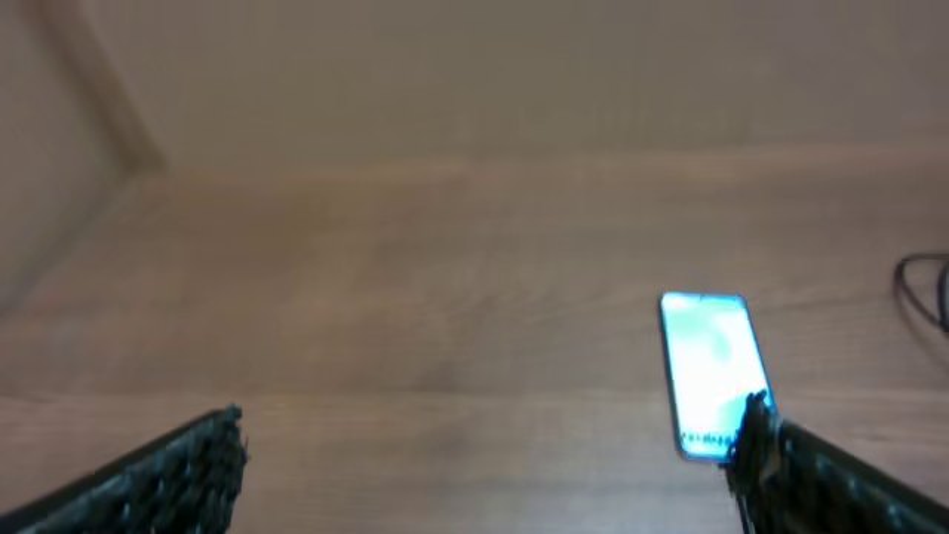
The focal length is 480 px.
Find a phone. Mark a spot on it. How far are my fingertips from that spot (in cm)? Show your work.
Where the fingertips would meet: pixel (471, 438), depth: about 9.5 cm
Phone: pixel (716, 373), depth: about 39.3 cm
Forward = object depth - fingertip depth = 39.3 - 9.5 = 29.8 cm
Right of the fingertips: about 19.8 cm
Down from the fingertips: about 5.2 cm
Total distance = sqrt(forward^2 + right^2 + down^2) = sqrt(29.8^2 + 19.8^2 + 5.2^2) = 36.2 cm
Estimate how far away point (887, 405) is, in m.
0.370
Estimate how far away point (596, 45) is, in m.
0.564
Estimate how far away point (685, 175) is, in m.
0.597
